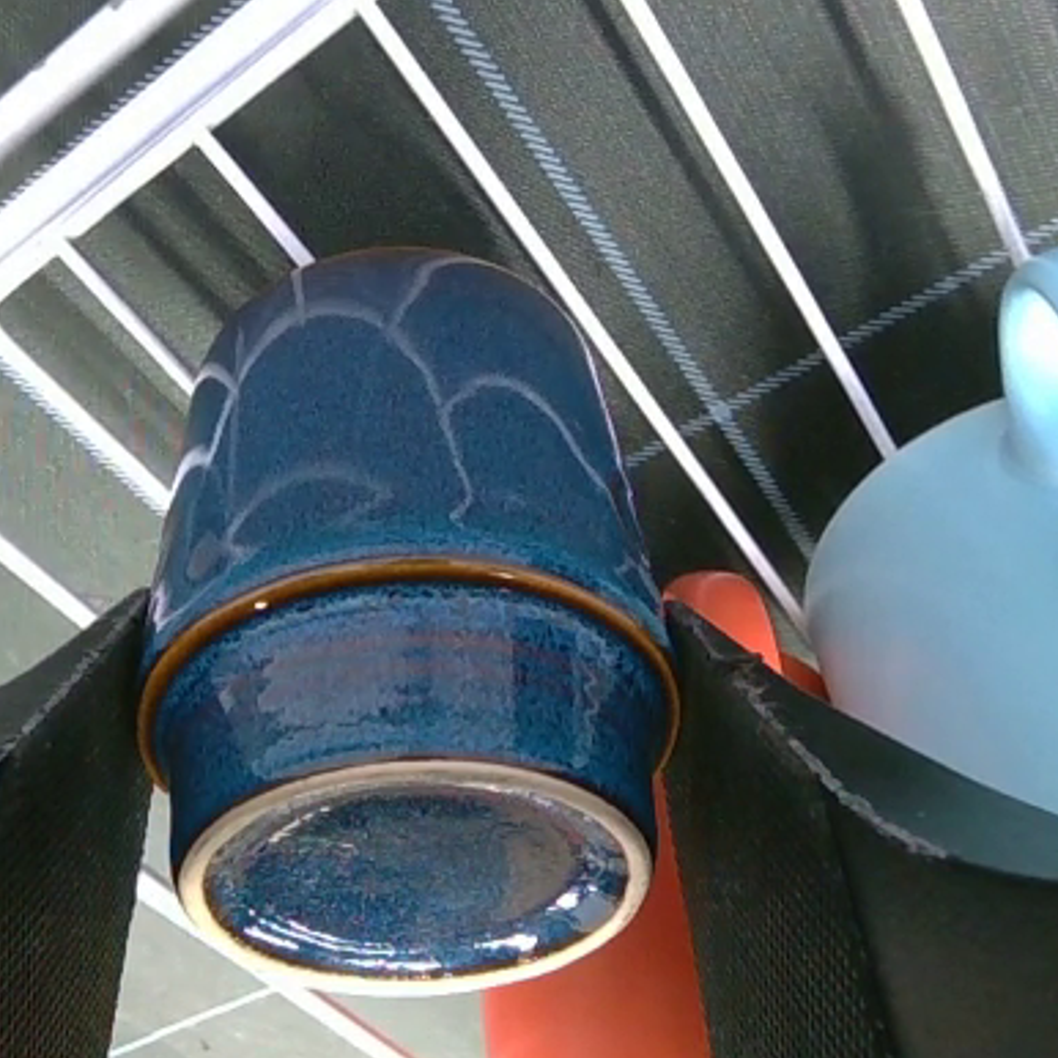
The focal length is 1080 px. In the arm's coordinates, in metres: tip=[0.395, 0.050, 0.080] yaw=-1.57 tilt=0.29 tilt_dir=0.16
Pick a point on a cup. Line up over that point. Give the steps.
Cup: pixel (409, 703)
Where the gripper would land: (414, 627)
Error right in the image ≈ 0.002 m
Error up in the image ≈ 0.025 m (measured in the arm's xy plane; from this camera angle, the point appears below the landing spot)
Image right, in the arm's axes = (cos(yaw), sin(yaw)) = (cos(-1.57), sin(-1.57)) = (0.001, -1.000)
Image up, in the arm's axes = (-sin(yaw), cos(yaw)) = (1.000, 0.001)
Move = error right × image right + error up × image up = 0.002 × (0.001, -1.000) + 0.025 × (1.000, 0.001) = (0.025, -0.002) m
Target = tip + move = (0.395, 0.050) + (0.025, -0.002) = (0.420, 0.048) m
Distance to move = √(0.025² + (-0.002)²) = 0.025 m
Lined up already (within 0.02 m)? 0.025 ≥ 0.02, so no
